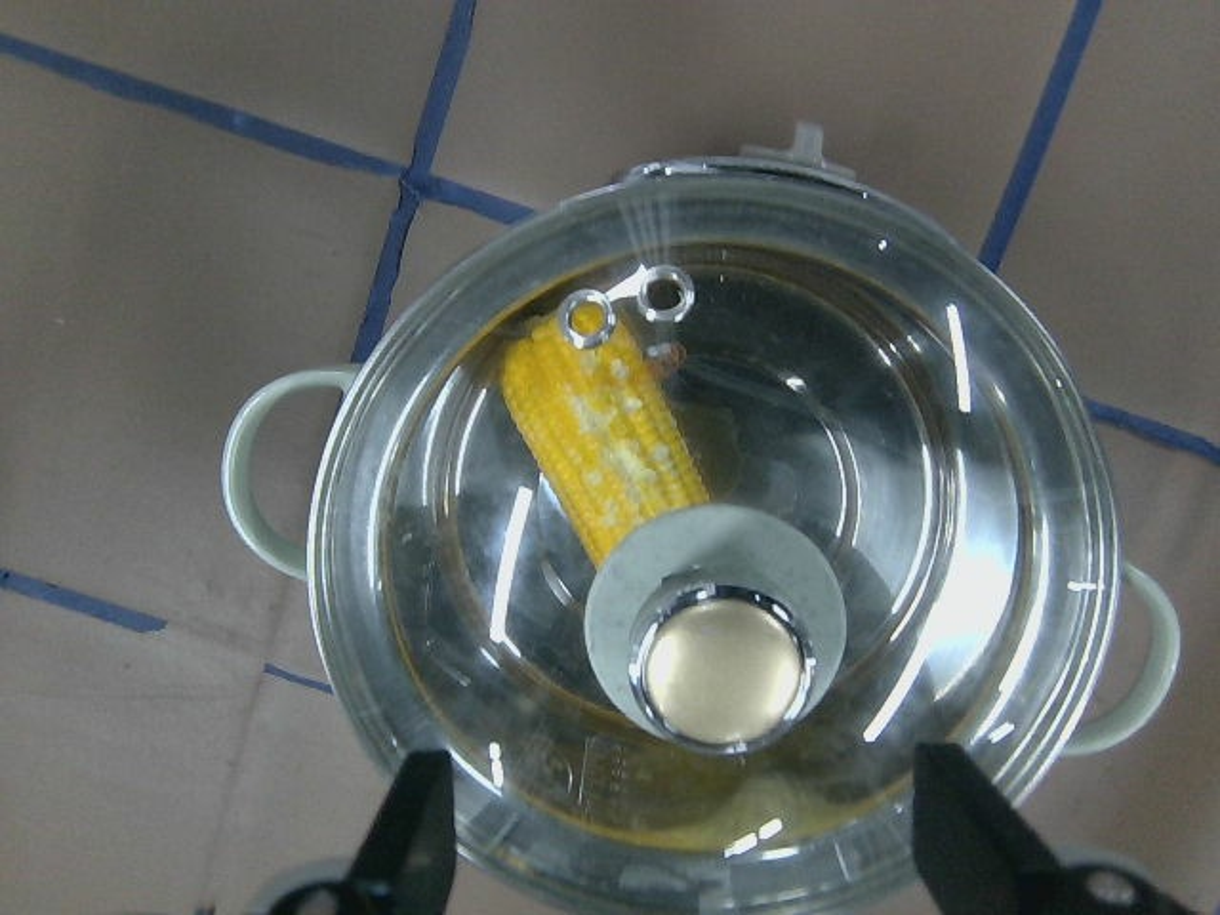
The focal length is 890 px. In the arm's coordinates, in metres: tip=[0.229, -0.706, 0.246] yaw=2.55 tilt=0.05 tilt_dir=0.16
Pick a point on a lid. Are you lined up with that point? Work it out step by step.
Lid: at (713, 506)
Spot straight below the gripper: (672, 672)
Gap right in the picture ≈ 0.012 m
Gap up in the picture ≈ 0.036 m
Picture right, in the arm's axes = (cos(yaw), sin(yaw)) = (cos(2.55), sin(2.55)) = (-0.830, 0.558)
Picture up, in the arm's axes = (-sin(yaw), cos(yaw)) = (-0.558, -0.830)
Move = gap right · picture right + gap up · picture up = 0.012 · (-0.830, 0.558) + 0.036 · (-0.558, -0.830) = (-0.030, -0.023) m
Goal = tip + move = (0.229, -0.706) + (-0.030, -0.023) = (0.199, -0.729) m
Length of the move = √((-0.030)² + (-0.023)²) = 0.038 m
Lined up (within 0.02 m)? 0.038 ≥ 0.02, so no
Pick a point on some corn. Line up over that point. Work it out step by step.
Corn: at (591, 410)
Spot straight below the gripper: (672, 672)
Gap right in the picture ≈ -0.023 m
Gap up in the picture ≈ 0.054 m
Picture right, in the arm's axes = (cos(yaw), sin(yaw)) = (cos(2.55), sin(2.55)) = (-0.830, 0.558)
Picture up, in the arm's axes = (-sin(yaw), cos(yaw)) = (-0.558, -0.830)
Move = gap right · picture right + gap up · picture up = -0.023 · (-0.830, 0.558) + 0.054 · (-0.558, -0.830) = (-0.011, -0.058) m
Goal = tip + move = (0.229, -0.706) + (-0.011, -0.058) = (0.218, -0.764) m
Length of the move = √((-0.011)² + (-0.058)²) = 0.059 m
Lined up before the move (within 0.02 m)? 0.059 ≥ 0.02, so no
